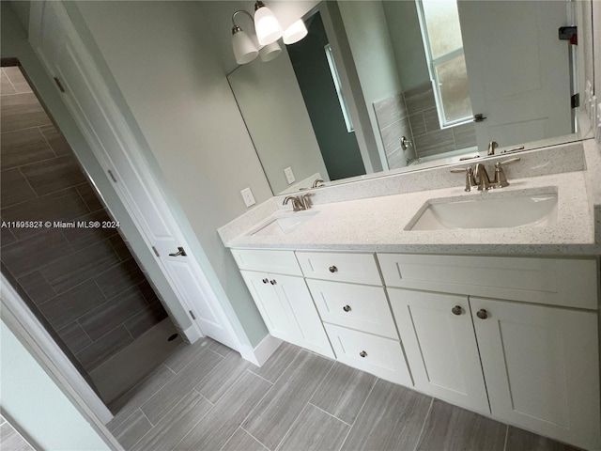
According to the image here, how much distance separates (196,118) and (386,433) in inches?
77.4

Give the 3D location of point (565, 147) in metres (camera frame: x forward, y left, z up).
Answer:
(1.06, -1.00, 0.29)

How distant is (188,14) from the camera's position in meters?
1.65

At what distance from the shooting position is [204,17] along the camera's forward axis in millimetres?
1718

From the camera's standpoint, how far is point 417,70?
126 centimetres

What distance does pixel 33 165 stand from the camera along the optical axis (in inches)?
94.0

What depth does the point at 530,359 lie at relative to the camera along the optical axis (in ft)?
3.08

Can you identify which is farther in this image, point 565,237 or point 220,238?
point 220,238

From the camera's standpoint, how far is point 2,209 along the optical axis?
7.41 feet

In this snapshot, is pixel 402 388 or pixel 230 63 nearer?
pixel 402 388

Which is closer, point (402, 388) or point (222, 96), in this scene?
point (402, 388)

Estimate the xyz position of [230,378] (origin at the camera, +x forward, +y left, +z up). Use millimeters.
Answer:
(2006, 501, -1092)

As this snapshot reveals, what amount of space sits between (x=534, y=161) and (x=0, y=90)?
3.63m

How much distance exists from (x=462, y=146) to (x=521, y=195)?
1.13 ft

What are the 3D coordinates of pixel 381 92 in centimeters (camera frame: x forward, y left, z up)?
(137, -40, 65)

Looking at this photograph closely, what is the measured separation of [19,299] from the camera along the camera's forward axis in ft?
4.81

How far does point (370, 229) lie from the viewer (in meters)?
1.23

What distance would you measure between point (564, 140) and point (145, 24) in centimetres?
202

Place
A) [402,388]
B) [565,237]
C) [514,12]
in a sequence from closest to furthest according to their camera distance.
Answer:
[565,237], [514,12], [402,388]

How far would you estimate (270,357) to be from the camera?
2.07 metres

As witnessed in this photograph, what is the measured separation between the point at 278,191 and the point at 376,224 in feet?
3.32

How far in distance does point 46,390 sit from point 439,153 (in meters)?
1.81

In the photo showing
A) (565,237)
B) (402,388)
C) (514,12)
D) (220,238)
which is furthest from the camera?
(220,238)
